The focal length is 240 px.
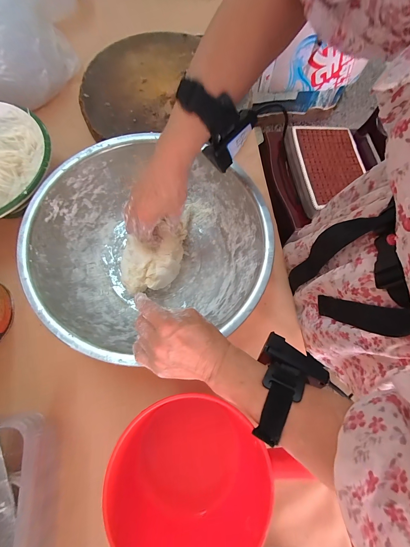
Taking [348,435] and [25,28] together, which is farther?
[25,28]

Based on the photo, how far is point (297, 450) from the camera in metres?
0.196

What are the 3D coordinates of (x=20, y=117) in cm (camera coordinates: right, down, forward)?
(-30.9, -26.1, 40.0)

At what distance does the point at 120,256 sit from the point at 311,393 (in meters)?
0.354

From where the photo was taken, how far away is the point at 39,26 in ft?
1.509

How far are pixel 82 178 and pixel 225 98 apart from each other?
25.7 centimetres

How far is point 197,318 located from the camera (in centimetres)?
26.5

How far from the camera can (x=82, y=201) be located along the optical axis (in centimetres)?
40.1

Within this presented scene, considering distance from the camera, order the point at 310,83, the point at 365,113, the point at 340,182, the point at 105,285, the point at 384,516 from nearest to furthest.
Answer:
the point at 384,516, the point at 105,285, the point at 340,182, the point at 310,83, the point at 365,113

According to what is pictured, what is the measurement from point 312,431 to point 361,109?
6.290ft

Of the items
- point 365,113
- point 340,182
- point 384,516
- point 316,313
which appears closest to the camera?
point 384,516

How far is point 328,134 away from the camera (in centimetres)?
84.1

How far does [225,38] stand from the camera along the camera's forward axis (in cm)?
22.8

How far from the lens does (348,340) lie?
0.948 ft

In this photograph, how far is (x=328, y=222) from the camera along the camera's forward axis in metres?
0.347

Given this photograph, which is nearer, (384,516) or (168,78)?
(384,516)

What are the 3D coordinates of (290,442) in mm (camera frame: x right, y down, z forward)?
(72, 143, 202)

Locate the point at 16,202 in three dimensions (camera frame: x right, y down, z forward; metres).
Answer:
(-0.275, -0.104, 0.348)

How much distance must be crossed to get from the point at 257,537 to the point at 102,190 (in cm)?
50.9

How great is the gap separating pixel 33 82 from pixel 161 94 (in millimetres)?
260

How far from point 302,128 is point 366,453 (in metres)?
0.938

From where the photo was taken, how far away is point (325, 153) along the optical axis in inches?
31.94
